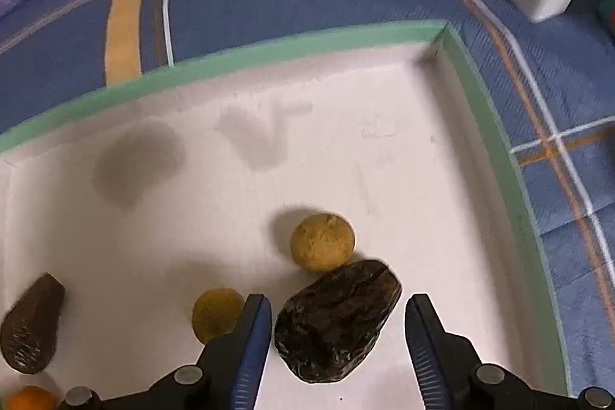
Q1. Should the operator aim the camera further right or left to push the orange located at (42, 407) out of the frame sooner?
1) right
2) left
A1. 1

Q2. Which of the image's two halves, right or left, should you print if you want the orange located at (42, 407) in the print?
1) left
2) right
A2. 1

